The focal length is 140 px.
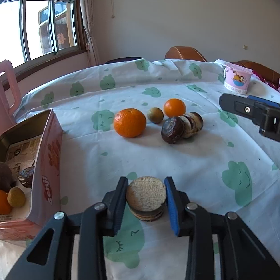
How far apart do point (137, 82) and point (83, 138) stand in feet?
0.797

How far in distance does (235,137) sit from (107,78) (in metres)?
0.350

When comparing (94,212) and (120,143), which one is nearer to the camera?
(94,212)

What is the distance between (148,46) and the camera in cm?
201.1

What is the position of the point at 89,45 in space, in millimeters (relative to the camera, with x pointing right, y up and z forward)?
(-850, 1569, 1728)

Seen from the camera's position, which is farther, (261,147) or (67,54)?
(67,54)

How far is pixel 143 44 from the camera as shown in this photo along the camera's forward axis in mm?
1993

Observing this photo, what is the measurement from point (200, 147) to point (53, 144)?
20.7 cm

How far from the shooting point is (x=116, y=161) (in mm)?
167

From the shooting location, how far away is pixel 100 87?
0.356 meters

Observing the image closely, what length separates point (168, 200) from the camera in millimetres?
94

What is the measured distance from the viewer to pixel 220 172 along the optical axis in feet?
0.465

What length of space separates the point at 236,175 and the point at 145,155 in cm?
12.2

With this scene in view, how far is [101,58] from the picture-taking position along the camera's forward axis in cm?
214.0

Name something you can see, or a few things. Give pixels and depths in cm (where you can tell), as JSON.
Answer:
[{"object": "pink tin", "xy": [47, 163], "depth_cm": 13.2}, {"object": "small green-brown fruit", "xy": [155, 115], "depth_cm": 21.3}, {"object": "small brown fruit", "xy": [16, 197]}]

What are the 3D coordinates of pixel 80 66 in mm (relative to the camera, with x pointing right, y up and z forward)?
(-935, 1154, 1757)

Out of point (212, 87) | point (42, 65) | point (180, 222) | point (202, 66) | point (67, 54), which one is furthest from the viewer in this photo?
point (67, 54)

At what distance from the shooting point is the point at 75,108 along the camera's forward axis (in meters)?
0.287
